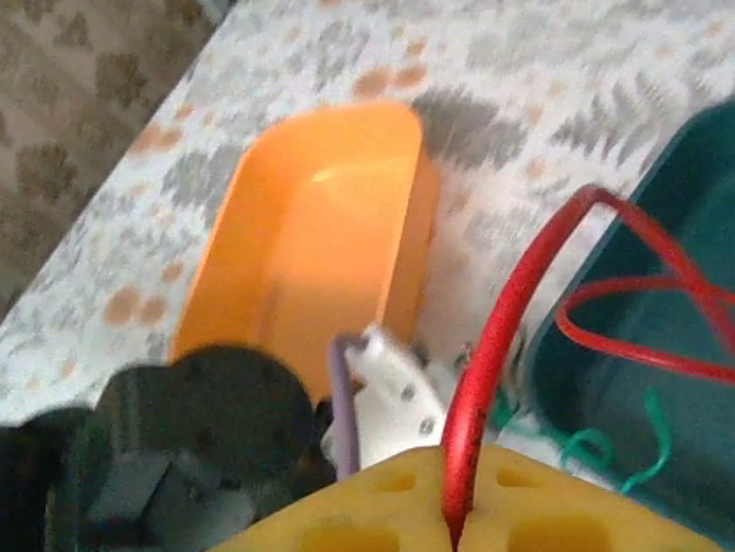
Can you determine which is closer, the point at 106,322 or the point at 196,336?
the point at 196,336

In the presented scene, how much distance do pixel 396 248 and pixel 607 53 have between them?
254 millimetres

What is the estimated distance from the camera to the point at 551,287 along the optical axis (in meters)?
0.452

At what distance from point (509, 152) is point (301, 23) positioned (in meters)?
0.344

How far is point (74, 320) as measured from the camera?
662mm

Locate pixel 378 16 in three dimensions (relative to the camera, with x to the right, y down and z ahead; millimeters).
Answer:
(12, -269, 696)

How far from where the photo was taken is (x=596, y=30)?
547 millimetres

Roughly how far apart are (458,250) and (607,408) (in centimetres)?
16.3

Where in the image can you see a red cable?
(507, 303)

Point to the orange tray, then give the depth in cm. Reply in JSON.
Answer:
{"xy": [308, 224], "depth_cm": 58.1}

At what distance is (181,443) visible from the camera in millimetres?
235

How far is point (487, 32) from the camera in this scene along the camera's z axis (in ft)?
1.992

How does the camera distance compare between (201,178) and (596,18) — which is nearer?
(596,18)

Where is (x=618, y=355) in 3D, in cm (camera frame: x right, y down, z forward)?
(15.0, 4.8, 40.1)

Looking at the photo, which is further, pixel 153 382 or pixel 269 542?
pixel 153 382

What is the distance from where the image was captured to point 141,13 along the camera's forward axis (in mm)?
839

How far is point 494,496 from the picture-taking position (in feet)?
0.251

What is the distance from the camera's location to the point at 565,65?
544mm

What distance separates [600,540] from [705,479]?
1.082 feet
